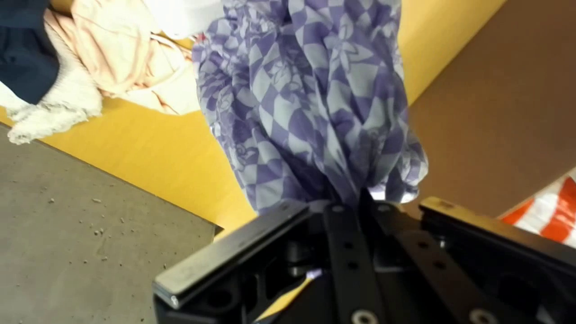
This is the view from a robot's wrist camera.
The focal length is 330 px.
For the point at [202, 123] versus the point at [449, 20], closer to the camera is the point at [449, 20].
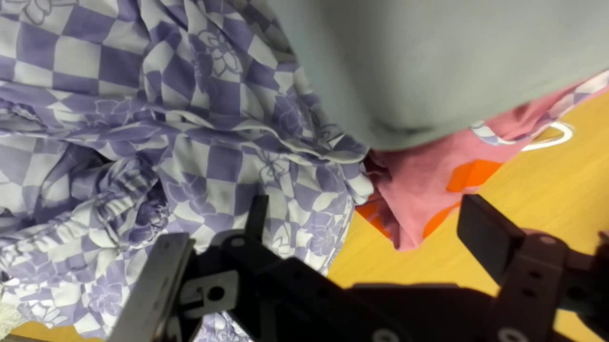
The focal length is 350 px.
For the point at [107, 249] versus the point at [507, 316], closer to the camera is the point at [507, 316].
